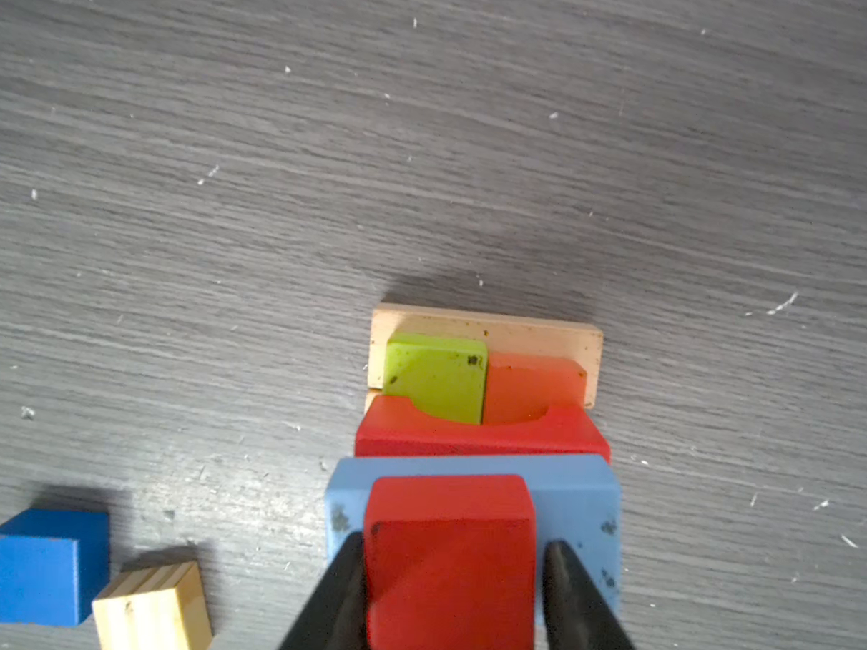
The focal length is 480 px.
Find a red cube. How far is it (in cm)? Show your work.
Location: (450, 583)
Opposite edges: (365, 583), (535, 581)
Span in the image = √((535 − 365)² + (583 − 581)²) = 170 px
True span ≈ 2.9 cm
Depth = focal length × true span / span in the image = 480 × 2.9 / 170 = 8.2 cm
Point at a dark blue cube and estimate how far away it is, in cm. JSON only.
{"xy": [48, 565], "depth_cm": 16.1}
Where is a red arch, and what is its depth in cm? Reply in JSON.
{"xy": [481, 439], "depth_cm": 11.7}
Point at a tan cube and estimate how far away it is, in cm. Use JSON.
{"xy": [152, 621], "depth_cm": 16.5}
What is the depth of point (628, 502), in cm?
17.5
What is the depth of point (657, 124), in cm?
16.1
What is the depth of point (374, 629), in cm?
8.1
